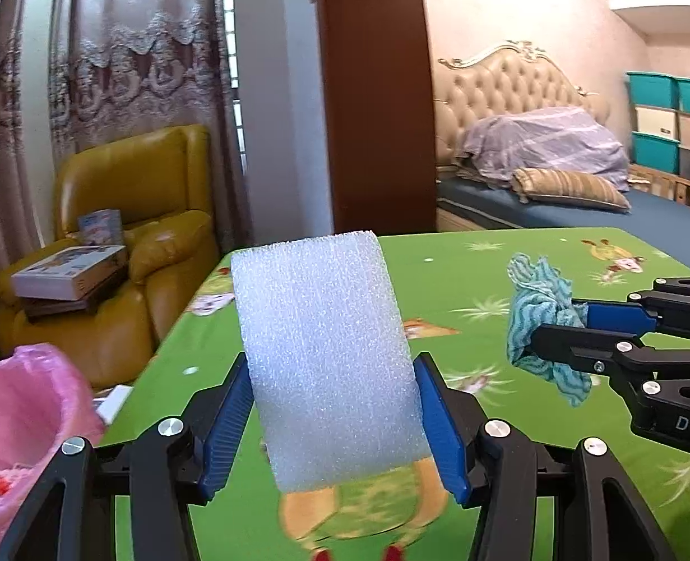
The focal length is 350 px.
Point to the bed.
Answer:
(659,228)

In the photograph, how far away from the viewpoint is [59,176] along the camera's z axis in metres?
1.240

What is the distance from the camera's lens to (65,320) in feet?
2.617

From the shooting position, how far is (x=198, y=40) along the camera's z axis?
1326mm

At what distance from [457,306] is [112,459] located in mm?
350

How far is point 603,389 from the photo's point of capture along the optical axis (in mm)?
216

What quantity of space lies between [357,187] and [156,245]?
0.605 m

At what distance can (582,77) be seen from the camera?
2.027 meters

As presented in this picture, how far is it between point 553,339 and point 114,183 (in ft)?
5.417

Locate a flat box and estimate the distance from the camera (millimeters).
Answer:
(69, 270), 820 millimeters

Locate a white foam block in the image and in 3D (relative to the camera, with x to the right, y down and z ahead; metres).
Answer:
[327, 354], at (-0.005, 0.023, 0.105)

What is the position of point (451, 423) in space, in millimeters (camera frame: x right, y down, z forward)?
(27, 36, 79)

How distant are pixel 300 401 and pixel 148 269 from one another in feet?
3.255

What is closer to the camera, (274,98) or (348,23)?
(348,23)

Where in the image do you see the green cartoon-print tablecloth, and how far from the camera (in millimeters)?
(444,293), 390 millimeters

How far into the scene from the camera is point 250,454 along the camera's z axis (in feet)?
0.678

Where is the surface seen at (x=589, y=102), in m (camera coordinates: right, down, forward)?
(2.054, -1.459, 2.054)

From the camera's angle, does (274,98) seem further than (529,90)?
No

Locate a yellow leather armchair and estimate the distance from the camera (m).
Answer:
(130, 220), 1.312 m

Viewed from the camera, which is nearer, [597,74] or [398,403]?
[398,403]

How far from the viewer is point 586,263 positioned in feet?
1.417

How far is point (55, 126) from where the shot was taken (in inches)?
47.98
